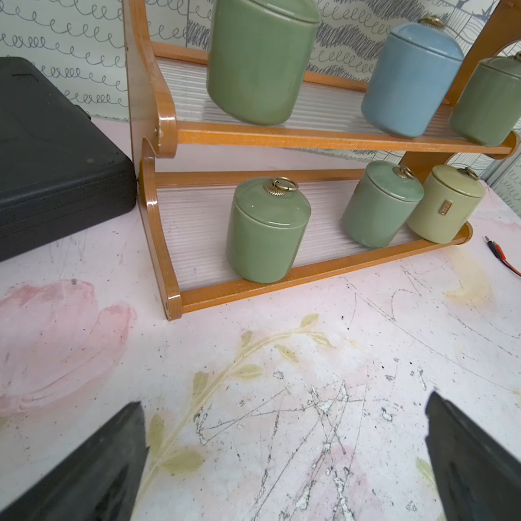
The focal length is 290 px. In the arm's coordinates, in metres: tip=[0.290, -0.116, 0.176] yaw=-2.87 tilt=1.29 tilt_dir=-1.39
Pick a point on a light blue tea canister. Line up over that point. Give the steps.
Light blue tea canister: pixel (420, 60)
Where the gripper would land: (221, 503)
Gap right in the image ≈ 0.102 m
Gap up in the image ≈ 0.264 m
Image right, in the arm's axes = (cos(yaw), sin(yaw)) = (cos(-2.87), sin(-2.87)) = (-0.963, -0.268)
Image up, in the arm's axes = (-sin(yaw), cos(yaw)) = (0.268, -0.963)
Move = gap right × image right + gap up × image up = 0.102 × (-0.963, -0.268) + 0.264 × (0.268, -0.963) = (-0.027, -0.282) m
Goal = tip + move = (0.290, -0.116) + (-0.027, -0.282) = (0.263, -0.398) m
Length of the move = √((-0.027)² + (-0.282)²) = 0.283 m
Already lined up (within 0.02 m)? 0.283 ≥ 0.02, so no
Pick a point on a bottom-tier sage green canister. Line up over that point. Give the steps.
Bottom-tier sage green canister: pixel (454, 190)
Where the gripper would land: (221, 503)
Gap right in the image ≈ 0.254 m
Gap up in the image ≈ 0.312 m
Image right, in the arm's axes = (cos(yaw), sin(yaw)) = (cos(-2.87), sin(-2.87)) = (-0.963, -0.268)
Image up, in the arm's axes = (-sin(yaw), cos(yaw)) = (0.268, -0.963)
Move = gap right × image right + gap up × image up = 0.254 × (-0.963, -0.268) + 0.312 × (0.268, -0.963) = (-0.161, -0.369) m
Goal = tip + move = (0.290, -0.116) + (-0.161, -0.369) = (0.129, -0.485) m
Length of the move = √((-0.161)² + (-0.369)²) = 0.403 m
Already lined up (within 0.02 m)? 0.403 ≥ 0.02, so no
